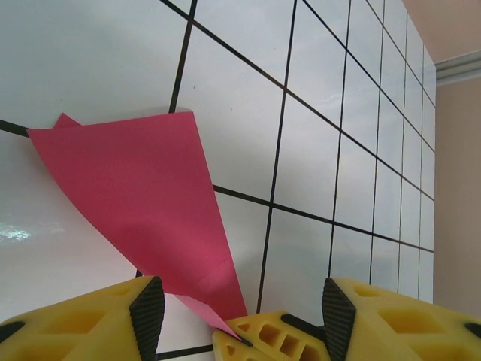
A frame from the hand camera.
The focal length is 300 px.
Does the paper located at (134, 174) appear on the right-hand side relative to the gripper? nope
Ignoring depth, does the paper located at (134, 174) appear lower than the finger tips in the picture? Nope.
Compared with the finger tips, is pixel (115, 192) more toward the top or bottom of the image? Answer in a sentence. Pixel (115, 192) is nearer the top of the image than the finger tips.
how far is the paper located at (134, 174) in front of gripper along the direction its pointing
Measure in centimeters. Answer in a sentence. The remaining forward travel before the fingers are even with the paper located at (134, 174) is 7.2 cm.
